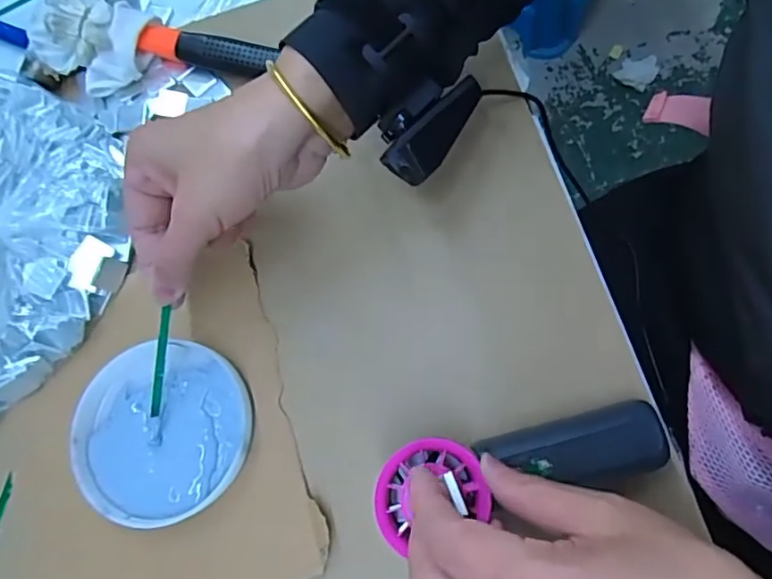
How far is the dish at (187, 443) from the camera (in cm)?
34.2
